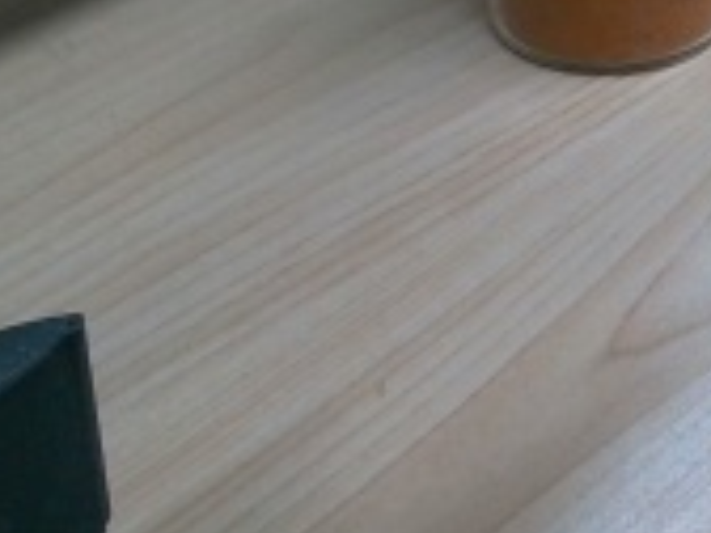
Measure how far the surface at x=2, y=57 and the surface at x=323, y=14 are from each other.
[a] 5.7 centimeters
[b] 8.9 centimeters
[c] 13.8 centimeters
b
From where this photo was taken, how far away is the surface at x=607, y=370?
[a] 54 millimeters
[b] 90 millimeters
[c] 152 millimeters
c
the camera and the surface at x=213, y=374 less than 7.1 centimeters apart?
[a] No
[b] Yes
a
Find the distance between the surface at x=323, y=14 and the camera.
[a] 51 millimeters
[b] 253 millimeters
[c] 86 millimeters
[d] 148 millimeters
b
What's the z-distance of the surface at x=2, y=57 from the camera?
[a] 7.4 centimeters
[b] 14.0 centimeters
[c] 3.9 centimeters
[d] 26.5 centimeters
d
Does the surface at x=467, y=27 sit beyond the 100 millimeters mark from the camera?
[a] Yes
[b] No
a
